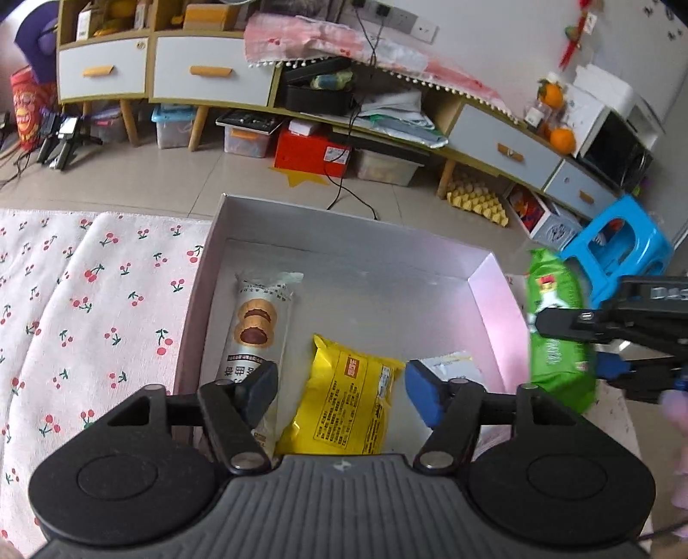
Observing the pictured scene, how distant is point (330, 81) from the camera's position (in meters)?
0.70

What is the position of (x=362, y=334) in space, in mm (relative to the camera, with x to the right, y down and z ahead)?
(15, 30, 232)

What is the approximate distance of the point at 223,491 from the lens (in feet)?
0.16

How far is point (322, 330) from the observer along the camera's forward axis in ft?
0.73

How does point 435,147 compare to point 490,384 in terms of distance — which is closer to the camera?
point 490,384

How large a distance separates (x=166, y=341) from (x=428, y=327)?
19.7 cm

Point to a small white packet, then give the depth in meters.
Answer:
[451, 365], 0.226 meters

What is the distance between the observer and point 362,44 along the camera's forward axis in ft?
2.20

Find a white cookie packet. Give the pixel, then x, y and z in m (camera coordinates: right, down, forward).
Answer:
(256,326), at (-0.047, 0.019, 0.174)

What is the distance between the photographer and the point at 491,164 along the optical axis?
932mm

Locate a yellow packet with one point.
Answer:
[348,413]

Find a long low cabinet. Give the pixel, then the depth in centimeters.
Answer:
(206, 77), 66.9 centimeters

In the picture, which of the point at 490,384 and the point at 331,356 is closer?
the point at 331,356

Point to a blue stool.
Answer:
(619,253)

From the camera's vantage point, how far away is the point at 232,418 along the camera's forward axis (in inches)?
3.01

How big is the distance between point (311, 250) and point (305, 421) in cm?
14.6

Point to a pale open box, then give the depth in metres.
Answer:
[206,279], 0.182 metres

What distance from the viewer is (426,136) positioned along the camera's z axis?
2.746 feet

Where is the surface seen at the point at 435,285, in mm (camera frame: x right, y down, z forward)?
(88, -6, 291)

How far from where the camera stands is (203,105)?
75.3cm

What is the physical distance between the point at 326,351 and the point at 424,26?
1152 millimetres

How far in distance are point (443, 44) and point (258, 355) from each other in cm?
119.4

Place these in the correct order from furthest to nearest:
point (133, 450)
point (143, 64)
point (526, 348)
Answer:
point (143, 64) > point (526, 348) > point (133, 450)
